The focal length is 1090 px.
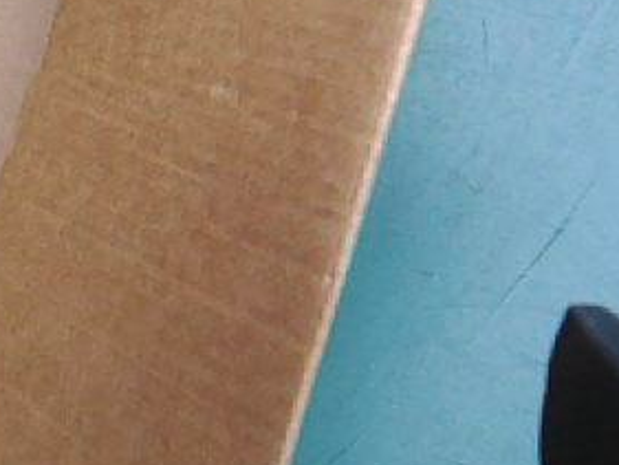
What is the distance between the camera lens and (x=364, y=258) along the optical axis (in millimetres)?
297

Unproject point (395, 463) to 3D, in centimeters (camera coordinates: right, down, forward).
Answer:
(2.3, 6.1, 30.4)

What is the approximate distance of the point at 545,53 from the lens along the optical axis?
0.291 meters

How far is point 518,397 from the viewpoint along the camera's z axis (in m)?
0.302

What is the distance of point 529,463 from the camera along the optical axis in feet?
0.999

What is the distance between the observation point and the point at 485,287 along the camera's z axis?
0.299 metres

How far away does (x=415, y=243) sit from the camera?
11.69 inches

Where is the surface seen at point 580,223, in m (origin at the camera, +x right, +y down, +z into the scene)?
(0.072, -0.003, 0.297)

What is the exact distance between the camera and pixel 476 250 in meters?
0.297

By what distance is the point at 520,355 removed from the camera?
30.1 centimetres

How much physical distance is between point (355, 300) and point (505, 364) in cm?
4.3

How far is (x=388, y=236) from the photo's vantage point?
0.297 meters

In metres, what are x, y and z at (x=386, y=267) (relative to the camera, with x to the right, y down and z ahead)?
(0.021, 0.009, 0.298)
